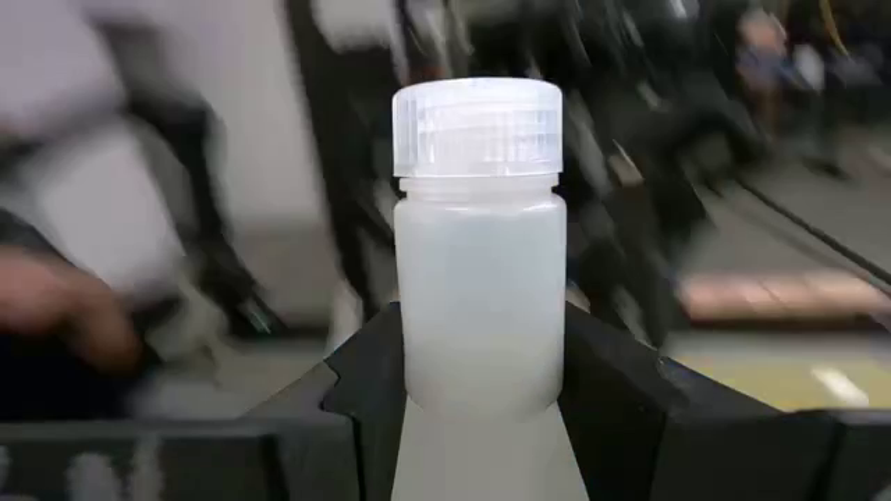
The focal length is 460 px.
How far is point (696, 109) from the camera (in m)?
0.198
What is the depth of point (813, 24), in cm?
316.2
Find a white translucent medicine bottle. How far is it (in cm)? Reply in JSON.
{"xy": [478, 125], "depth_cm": 7.5}
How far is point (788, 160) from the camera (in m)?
3.482
